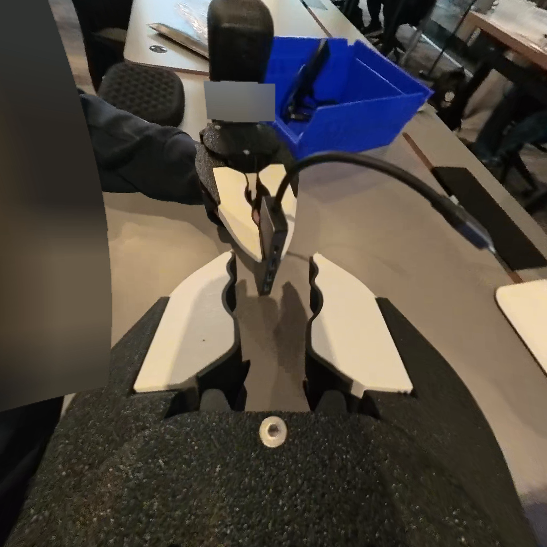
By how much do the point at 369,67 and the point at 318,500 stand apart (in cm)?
66.9

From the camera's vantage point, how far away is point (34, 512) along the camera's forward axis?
41 mm

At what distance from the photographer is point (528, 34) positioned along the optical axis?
137.0 cm

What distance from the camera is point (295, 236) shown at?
32.0 centimetres

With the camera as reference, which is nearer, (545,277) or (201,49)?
(545,277)

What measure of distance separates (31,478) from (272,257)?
0.250 metres

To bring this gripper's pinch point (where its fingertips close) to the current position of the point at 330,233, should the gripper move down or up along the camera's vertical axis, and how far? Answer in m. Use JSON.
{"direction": "up", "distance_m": 0.049}

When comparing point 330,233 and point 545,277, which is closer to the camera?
point 330,233

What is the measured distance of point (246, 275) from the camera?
0.906 ft

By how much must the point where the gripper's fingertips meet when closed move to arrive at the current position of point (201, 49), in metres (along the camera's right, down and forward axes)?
(-0.161, -0.488, 0.368)

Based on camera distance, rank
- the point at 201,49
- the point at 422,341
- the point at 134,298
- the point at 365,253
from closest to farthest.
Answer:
the point at 422,341 < the point at 134,298 < the point at 365,253 < the point at 201,49

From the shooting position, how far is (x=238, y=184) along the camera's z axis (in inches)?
7.75

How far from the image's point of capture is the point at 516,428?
0.247 metres

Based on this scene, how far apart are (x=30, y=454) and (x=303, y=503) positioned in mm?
251

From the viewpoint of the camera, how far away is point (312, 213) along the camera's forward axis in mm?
349

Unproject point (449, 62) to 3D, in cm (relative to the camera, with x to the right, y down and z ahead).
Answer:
(267.6, -321.4, 349.1)

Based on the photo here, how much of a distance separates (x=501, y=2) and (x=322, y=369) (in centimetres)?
248.5

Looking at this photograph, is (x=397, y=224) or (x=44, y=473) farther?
(x=397, y=224)

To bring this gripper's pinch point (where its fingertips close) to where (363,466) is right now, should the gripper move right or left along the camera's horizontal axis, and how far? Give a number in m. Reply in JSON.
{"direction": "right", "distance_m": 0.017}

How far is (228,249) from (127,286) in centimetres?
11.6

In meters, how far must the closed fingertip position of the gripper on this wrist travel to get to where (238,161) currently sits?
0.122

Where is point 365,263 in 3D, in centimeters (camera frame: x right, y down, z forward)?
(12.9, -1.5, 32.1)

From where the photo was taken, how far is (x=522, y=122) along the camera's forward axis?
149.4cm

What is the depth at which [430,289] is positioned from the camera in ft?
1.050

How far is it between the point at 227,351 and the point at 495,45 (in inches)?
94.07

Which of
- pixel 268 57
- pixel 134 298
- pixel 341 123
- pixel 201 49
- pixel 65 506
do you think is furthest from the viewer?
pixel 201 49

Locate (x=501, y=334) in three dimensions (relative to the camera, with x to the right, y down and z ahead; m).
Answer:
(0.305, 0.081, 0.306)
